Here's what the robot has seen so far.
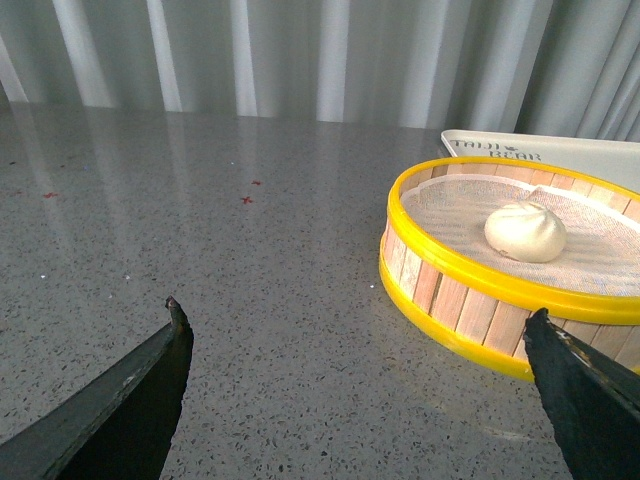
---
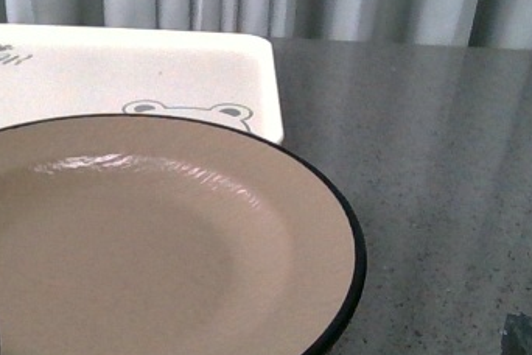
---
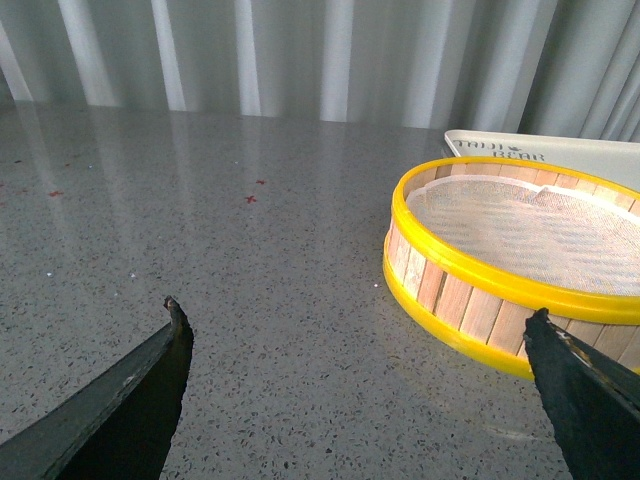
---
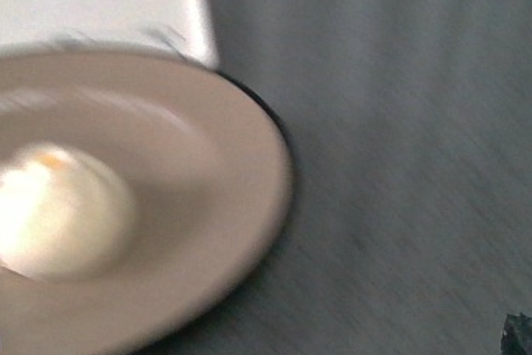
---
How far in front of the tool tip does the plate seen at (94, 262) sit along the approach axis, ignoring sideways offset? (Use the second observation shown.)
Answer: 16.8 centimeters
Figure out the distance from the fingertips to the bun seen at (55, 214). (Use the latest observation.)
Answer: 12.9 centimeters
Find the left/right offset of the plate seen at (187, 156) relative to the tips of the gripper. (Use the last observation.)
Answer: 0.9 centimeters to the left
